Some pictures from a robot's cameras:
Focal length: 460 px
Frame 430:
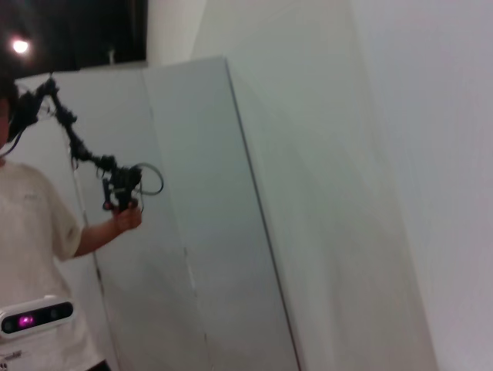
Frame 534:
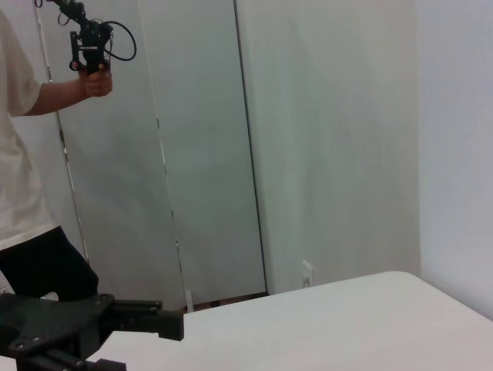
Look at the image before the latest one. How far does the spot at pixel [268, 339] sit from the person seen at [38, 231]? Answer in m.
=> 0.9 m
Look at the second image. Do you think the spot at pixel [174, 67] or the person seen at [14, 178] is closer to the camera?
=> the person seen at [14, 178]
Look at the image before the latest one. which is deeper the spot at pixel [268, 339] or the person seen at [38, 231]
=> the spot at pixel [268, 339]
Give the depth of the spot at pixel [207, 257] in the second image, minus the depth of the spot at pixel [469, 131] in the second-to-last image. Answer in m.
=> 1.2 m
